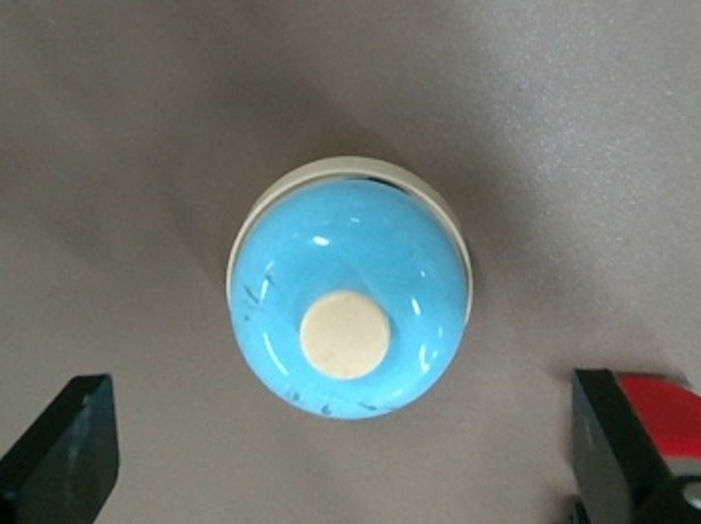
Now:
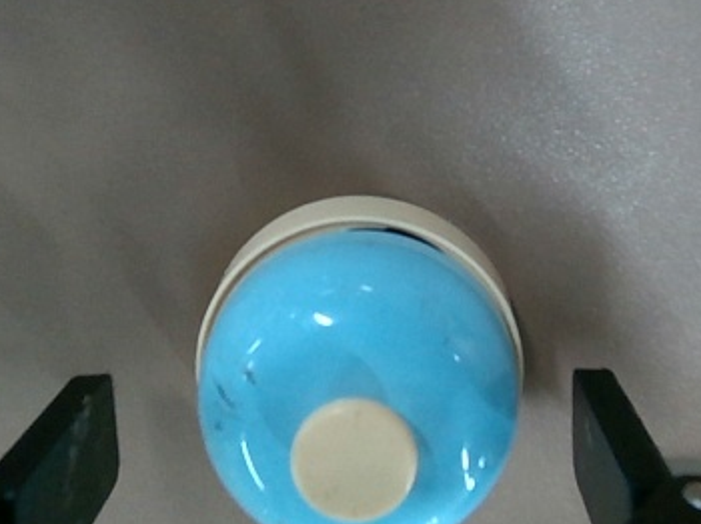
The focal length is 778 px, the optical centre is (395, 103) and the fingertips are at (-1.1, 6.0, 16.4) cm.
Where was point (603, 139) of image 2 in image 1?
[533, 112]
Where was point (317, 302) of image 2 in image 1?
[318, 229]
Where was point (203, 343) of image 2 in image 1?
[233, 262]
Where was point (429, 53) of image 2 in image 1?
[401, 47]
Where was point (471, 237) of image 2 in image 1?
[432, 185]
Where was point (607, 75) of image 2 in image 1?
[536, 64]
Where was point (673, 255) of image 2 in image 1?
[588, 201]
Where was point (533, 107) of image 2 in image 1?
[480, 88]
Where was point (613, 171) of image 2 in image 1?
[542, 136]
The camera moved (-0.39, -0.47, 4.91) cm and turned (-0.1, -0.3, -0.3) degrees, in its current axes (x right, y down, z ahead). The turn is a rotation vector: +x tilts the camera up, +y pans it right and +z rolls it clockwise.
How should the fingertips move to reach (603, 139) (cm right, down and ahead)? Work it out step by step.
Match in image 1: (533, 112)
Lens distortion: small
With the camera's turn undone = (533, 112) rotated by (0.1, 0.3, 0.3) degrees = (537, 111)
Parallax in x = 537 − 603 = -66 px
Pixels from centre = 537 − 395 = 142 px
Depth = (focal length × move right − pixels from centre × move ahead) / parallax = (778 × (-0.39) − 142 × 4.91) / (-66) = (-303.42 − 697.22) / (-66) = -1000.64 / (-66) = 15.2 cm
Right of the camera = (x − centre x) × depth / focal length = (603 − 395) × 15.2 / 778 = 4.1 cm
Down from the camera = (y − centre y) × depth / focal length = (139 − 103) × 15.2 / 778 = 0.7 cm
From the fingertips = (right, down, depth) − fingertips = (4.1, 0.7, 15.2) − (-1.1, 6.0, 16.4) = (5.2, -5.3, -1.2) cm
Between the fingers? no
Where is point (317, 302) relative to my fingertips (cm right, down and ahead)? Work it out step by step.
Match in image 1: (318, 229)
Lens distortion: small
With the camera's turn undone = (318, 229) rotated by (0.1, 0.3, 0.3) degrees = (321, 227)
Parallax in y = 227 − 302 = -75 px
Pixels from centre = 227 − 103 = 124 px
Depth = (focal length × move down − pixels from centre × move ahead) / parallax = (778 × (-0.47) − 124 × 4.91) / (-75) = (-365.66 − 608.84) / (-75) = -974.5 / (-75) = 13.0 cm
Right of the camera = (x − centre x) × depth / focal length = (317 − 395) × 13.0 / 778 = -1.3 cm
Down from the camera = (y − centre y) × depth / focal length = (302 − 103) × 13.0 / 778 = 3.3 cm
From the fingertips = (right, down, depth) − fingertips = (-1.3, 3.3, 13.0) − (-1.1, 6.0, 16.4) = (-0.2, -2.7, -3.4) cm
Between the fingers? no
